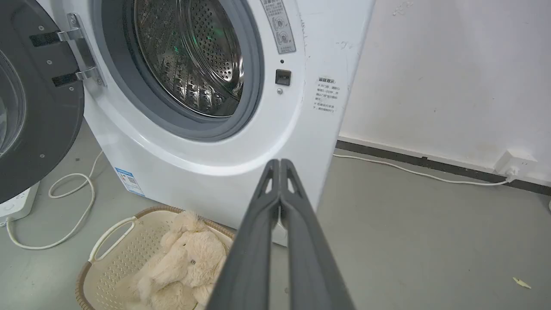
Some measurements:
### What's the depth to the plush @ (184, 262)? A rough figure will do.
409 mm

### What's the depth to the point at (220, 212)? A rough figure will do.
574 mm

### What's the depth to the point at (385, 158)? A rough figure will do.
893 mm

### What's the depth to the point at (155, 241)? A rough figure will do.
541 mm

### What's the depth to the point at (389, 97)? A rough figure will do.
761 mm

